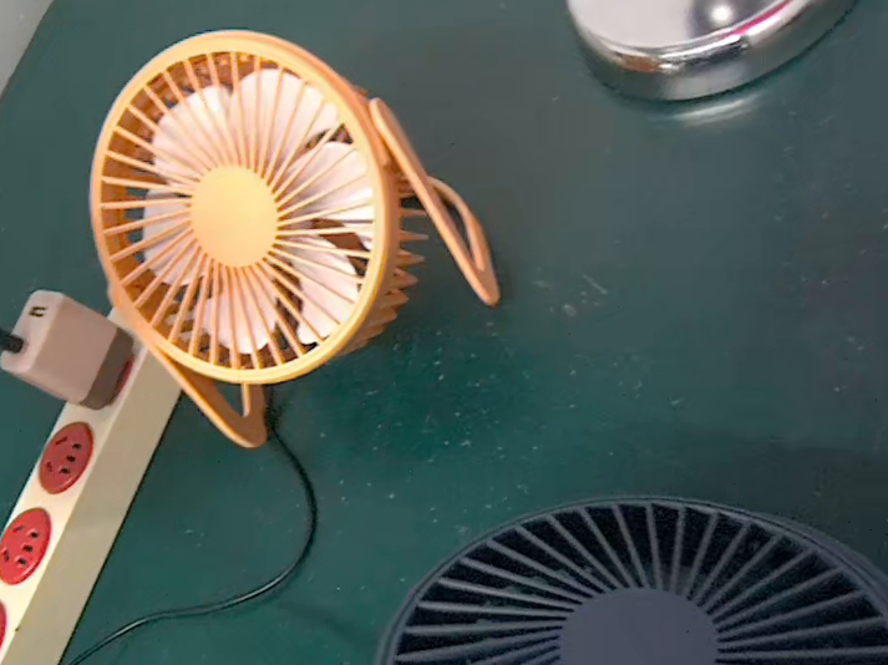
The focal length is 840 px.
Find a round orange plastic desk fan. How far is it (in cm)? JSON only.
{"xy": [258, 189], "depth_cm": 34.4}
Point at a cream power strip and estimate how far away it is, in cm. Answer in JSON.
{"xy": [41, 573], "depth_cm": 40.9}
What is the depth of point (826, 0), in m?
0.362
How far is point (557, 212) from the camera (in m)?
0.400
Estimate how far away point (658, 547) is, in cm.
23.1
